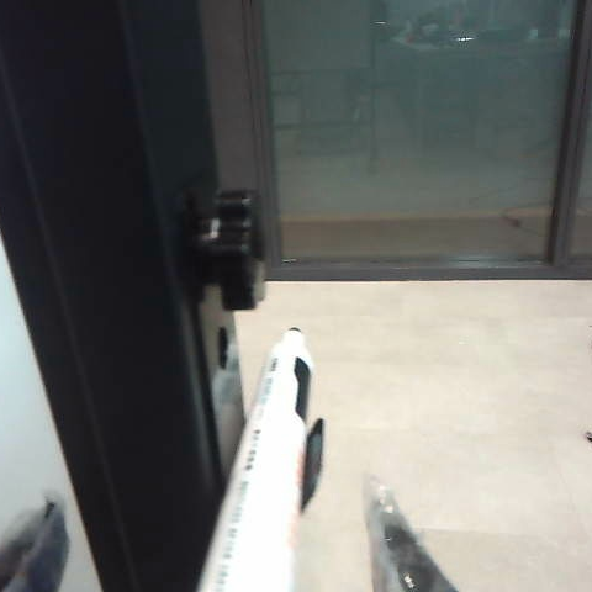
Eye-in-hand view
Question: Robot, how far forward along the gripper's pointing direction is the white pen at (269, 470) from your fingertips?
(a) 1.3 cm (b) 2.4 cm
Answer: (a)

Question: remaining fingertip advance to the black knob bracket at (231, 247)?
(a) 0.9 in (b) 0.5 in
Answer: (a)

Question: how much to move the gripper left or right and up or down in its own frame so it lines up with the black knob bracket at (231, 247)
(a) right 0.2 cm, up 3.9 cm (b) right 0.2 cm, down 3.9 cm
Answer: (a)

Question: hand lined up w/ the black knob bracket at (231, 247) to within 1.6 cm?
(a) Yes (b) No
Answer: (b)

